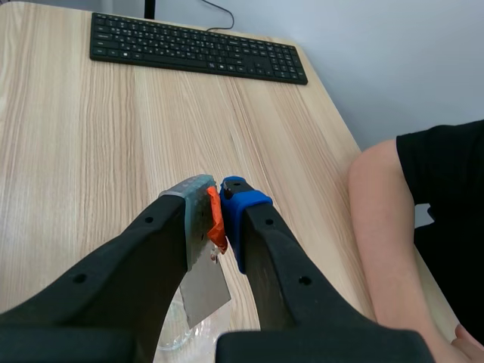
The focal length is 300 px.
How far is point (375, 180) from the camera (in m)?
0.431
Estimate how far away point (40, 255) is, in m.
0.303
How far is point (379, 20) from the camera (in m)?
0.602
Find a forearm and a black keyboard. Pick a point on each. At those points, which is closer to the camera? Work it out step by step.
Forearm: at (386, 250), depth ≈ 38.1 cm
Black keyboard: at (197, 47), depth ≈ 56.3 cm
Depths: 38.1 < 56.3
Answer: forearm
